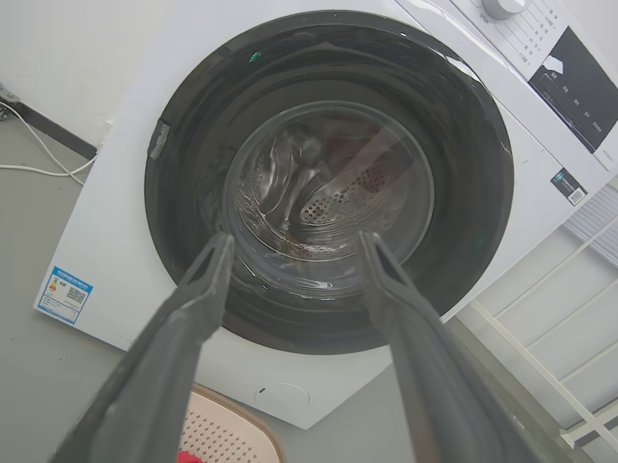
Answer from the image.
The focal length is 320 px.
Compute the depth of the surface at (182, 215) in camera coordinates. In cm, please. Just the number.
=> 43
Compute the depth of the surface at (293, 282) in camera coordinates. In cm, please. Just the number.
=> 54
Compute the depth of the surface at (24, 164) in camera coordinates. In cm, please. Just the number.
=> 81
